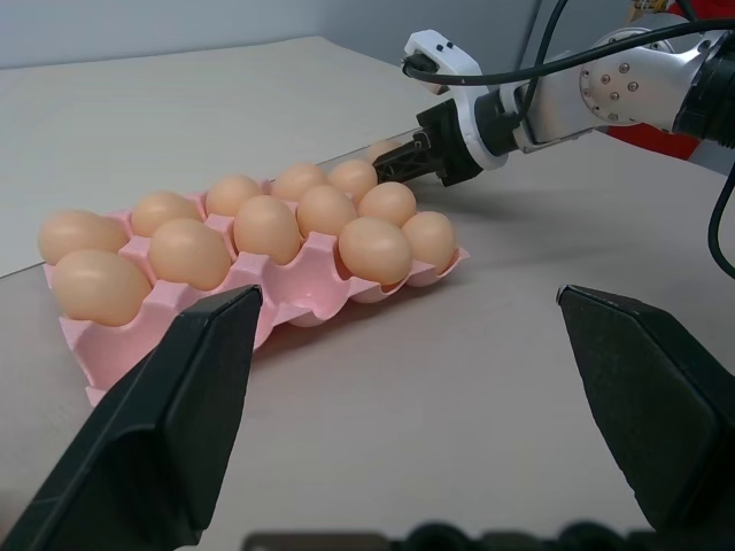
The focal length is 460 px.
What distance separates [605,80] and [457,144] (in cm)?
10.8

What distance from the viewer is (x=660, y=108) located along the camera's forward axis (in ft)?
0.858

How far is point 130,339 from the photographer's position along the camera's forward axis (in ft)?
0.714

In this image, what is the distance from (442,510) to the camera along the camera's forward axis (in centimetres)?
18.6

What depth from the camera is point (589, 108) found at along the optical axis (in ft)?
0.957

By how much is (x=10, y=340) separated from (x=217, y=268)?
0.110 metres

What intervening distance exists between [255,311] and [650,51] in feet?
0.916

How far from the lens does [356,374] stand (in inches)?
9.44

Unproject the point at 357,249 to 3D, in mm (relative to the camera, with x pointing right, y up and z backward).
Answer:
(-6, 17, -257)

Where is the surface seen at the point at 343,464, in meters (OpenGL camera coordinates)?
(-0.011, -0.082, -0.198)

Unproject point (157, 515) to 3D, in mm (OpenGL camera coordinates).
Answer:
(-30, -34, -64)

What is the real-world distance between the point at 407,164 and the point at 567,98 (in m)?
0.130

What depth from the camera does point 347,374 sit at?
0.239 m

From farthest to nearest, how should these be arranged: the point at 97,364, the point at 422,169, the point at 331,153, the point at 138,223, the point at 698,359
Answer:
1. the point at 331,153
2. the point at 422,169
3. the point at 138,223
4. the point at 97,364
5. the point at 698,359

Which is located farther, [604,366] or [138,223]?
[138,223]

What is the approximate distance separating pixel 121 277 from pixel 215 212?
0.257 ft

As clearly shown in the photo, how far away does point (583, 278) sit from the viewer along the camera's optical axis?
335 mm

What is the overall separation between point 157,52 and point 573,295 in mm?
731

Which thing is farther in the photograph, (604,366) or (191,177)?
(191,177)

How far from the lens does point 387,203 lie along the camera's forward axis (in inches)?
12.28

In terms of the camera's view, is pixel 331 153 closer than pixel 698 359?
No

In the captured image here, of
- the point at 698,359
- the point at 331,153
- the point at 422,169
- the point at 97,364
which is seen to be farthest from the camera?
the point at 331,153

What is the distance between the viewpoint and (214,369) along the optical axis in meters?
0.074
